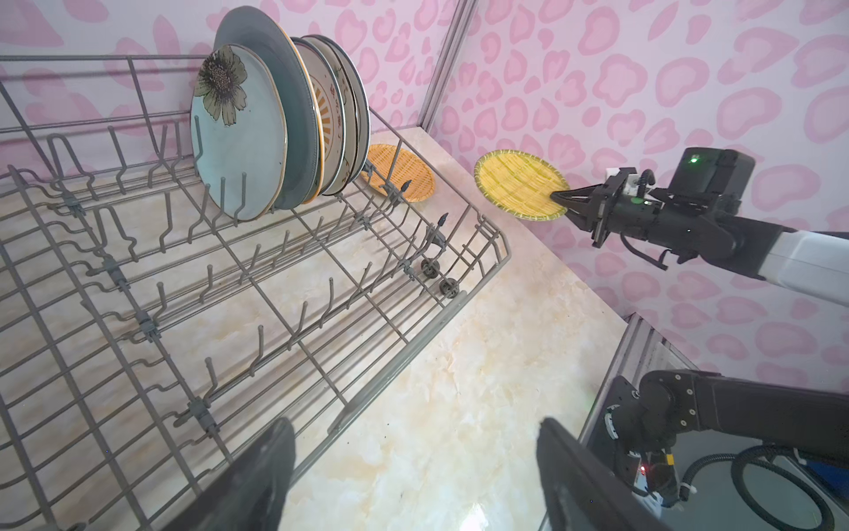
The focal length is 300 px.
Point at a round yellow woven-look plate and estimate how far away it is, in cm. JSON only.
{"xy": [517, 179], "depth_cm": 56.0}
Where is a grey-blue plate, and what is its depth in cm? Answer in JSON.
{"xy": [246, 28], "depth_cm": 35.0}
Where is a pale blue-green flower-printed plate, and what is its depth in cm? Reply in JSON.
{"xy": [237, 109], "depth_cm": 38.6}
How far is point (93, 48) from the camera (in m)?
0.37
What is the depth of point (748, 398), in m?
0.32
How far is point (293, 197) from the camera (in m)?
0.40
